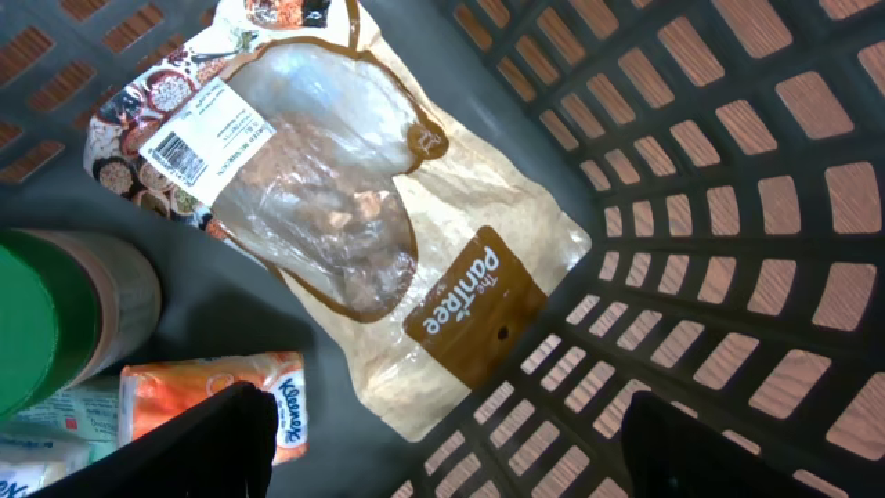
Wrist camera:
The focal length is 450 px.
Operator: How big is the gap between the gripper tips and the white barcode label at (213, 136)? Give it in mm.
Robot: That's about 172 millimetres.
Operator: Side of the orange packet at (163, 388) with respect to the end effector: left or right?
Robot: Should be left.
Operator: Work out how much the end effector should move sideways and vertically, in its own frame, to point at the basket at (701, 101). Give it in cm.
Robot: To center the basket at (701, 101) on the tool axis, the gripper moves 9.5 centimetres to the right and 4.9 centimetres up.
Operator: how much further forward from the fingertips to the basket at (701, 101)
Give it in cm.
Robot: Approx. 10.0 centimetres.
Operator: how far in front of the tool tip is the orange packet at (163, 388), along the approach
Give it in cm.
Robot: 6.8 centimetres from the fingertips.
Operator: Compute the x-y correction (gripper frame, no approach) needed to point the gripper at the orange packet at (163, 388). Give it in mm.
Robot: It's 114 millimetres to the left and 59 millimetres down.
